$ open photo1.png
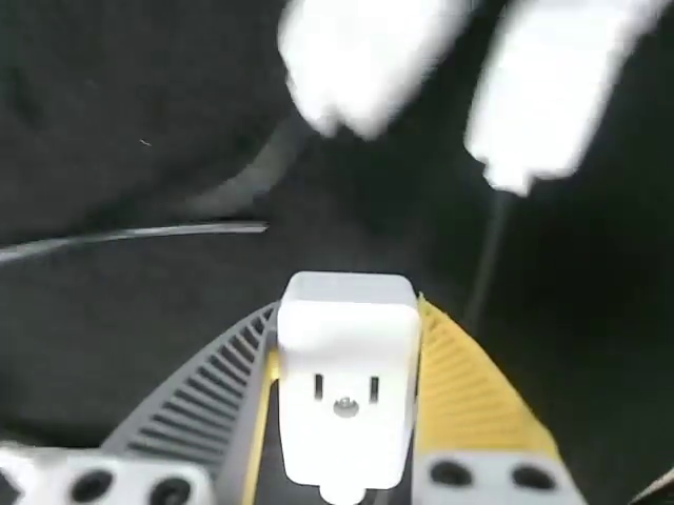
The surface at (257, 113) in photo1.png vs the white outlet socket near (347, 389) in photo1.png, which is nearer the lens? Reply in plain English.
Going with the white outlet socket near (347, 389) in photo1.png.
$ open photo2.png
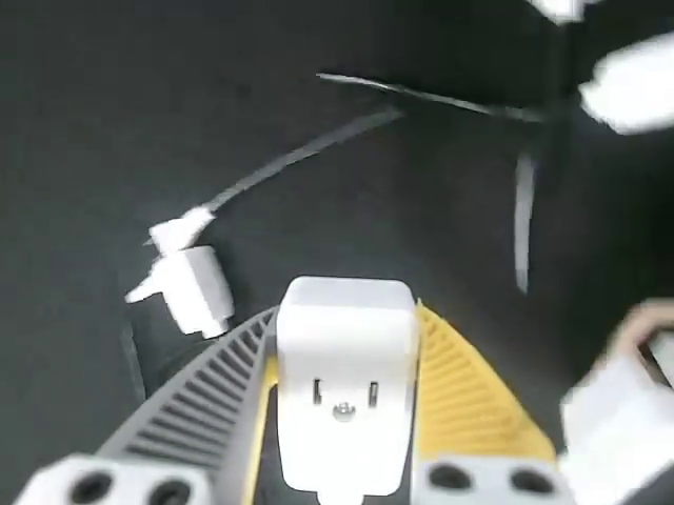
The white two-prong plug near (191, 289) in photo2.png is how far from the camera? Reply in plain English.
Estimated at 30.2cm.
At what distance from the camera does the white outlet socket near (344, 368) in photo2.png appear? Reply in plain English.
It's roughly 11.8cm from the lens.
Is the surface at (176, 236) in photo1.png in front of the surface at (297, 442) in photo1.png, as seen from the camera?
no
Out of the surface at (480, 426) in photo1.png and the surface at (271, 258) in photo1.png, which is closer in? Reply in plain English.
Pretty sure it's the surface at (480, 426) in photo1.png.
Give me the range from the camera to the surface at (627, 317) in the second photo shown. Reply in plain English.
About 22.9cm from the camera.
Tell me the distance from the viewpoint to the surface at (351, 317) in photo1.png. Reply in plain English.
Looks like 11.5cm.
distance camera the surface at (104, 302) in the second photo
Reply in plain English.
The camera is 37.9cm from the surface at (104, 302) in the second photo.
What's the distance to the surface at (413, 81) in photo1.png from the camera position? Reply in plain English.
16.4cm, roughly.
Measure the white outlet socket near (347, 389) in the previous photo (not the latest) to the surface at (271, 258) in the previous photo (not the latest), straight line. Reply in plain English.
They're about 8.2cm apart.
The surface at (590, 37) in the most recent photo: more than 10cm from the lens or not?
yes
